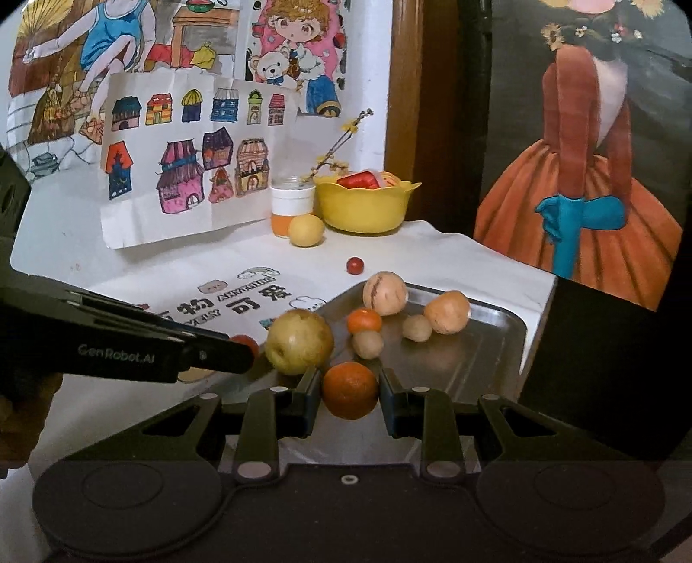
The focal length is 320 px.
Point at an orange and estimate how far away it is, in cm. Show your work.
Pixel: (363, 319)
Edge pixels: (346, 322), (381, 318)
Size in pixels = √((381 - 346)² + (322 - 318)²) = 35 px
Actual size ≈ 3.3 cm
Distance from the camera = focal length × actual size / size in pixels = 320 × 3.3 / 35 = 30.2 cm
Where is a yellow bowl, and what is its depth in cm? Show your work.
Pixel: (357, 210)
Edge pixels: (319, 206), (406, 208)
Size in pixels = √((406 - 319)² + (208 - 206)²) = 87 px
Actual size ≈ 16.5 cm
Distance from the camera = focal length × actual size / size in pixels = 320 × 16.5 / 87 = 60.7 cm
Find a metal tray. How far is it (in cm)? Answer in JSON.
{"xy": [479, 360], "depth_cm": 28.2}
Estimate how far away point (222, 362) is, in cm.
16.3
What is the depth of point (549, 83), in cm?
56.3
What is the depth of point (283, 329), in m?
0.240
